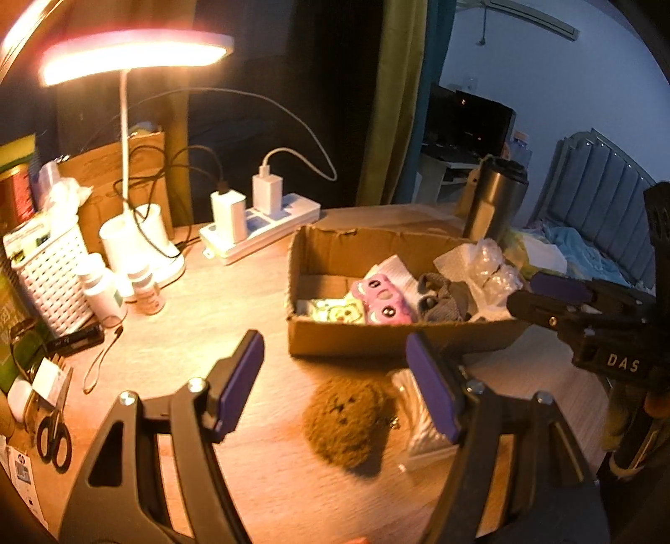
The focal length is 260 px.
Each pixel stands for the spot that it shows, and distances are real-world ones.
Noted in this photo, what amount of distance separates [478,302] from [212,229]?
1.167 ft

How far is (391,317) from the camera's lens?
23.0 cm

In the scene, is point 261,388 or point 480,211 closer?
point 261,388

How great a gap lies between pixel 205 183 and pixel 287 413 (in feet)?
1.630

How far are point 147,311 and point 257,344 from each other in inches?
8.11

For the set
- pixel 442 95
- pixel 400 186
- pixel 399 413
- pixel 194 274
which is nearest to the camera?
pixel 399 413

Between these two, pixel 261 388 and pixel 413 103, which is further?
pixel 413 103

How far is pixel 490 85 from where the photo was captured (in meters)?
1.247

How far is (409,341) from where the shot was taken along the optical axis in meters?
0.112

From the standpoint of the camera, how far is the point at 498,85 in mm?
1213

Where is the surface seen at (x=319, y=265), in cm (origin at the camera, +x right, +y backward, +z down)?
(-1.5, -29.9, -0.5)

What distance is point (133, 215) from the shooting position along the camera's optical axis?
9.46 inches

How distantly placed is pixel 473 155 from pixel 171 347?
5.874 feet

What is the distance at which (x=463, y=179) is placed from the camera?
4.230 ft

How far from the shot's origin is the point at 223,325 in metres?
0.241

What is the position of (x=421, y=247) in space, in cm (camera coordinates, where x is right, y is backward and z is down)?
(10.7, -29.3, -2.7)

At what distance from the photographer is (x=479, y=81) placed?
4.199 ft
